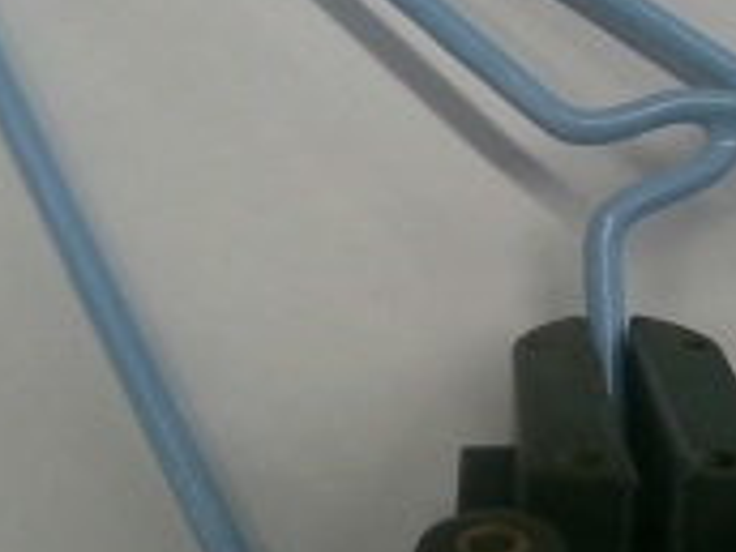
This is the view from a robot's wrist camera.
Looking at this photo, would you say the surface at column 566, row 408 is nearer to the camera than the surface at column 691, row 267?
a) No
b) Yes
b)
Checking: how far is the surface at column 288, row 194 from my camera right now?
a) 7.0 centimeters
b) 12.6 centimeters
b)
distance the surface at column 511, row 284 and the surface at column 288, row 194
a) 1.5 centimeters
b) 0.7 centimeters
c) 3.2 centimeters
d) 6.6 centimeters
c)
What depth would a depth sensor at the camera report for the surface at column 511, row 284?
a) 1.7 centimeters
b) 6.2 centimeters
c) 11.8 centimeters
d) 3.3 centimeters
c)
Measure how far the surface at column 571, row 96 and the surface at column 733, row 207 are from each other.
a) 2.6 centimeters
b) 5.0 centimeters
a)
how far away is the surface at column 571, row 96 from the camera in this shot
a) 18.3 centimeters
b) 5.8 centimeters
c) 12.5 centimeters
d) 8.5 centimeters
c)
